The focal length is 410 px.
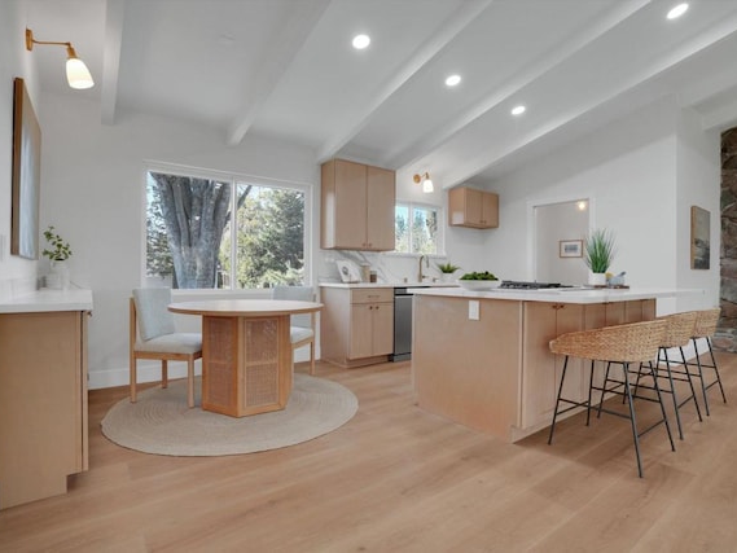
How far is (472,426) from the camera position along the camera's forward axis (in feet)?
8.93

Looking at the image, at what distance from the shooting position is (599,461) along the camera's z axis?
230 centimetres

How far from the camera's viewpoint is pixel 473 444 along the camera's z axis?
247cm

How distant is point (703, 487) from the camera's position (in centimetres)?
202

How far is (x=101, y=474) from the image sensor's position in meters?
2.04

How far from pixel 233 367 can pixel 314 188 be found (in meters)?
2.64

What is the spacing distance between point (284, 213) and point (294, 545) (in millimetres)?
3713

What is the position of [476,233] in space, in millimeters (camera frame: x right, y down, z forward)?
(1741, -694, 6719)

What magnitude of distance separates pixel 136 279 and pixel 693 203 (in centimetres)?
640

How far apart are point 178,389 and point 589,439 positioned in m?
3.15

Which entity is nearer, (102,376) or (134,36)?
(134,36)

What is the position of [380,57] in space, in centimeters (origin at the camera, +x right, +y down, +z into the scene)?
(9, -180, 338)

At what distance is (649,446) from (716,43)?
3.68 m

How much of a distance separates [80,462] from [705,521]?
8.99ft

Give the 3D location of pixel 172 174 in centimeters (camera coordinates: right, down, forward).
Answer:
(-193, -101, 400)

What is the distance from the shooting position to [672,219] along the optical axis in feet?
15.8

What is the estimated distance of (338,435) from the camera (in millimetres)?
2573

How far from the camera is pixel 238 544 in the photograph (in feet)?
5.04

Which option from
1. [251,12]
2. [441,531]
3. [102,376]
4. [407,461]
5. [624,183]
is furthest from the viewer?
[624,183]

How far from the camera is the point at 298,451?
2.34 m

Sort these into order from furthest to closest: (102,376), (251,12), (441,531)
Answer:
(102,376) > (251,12) > (441,531)

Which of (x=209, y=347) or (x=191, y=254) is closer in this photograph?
(x=209, y=347)

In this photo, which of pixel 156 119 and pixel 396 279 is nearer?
pixel 156 119
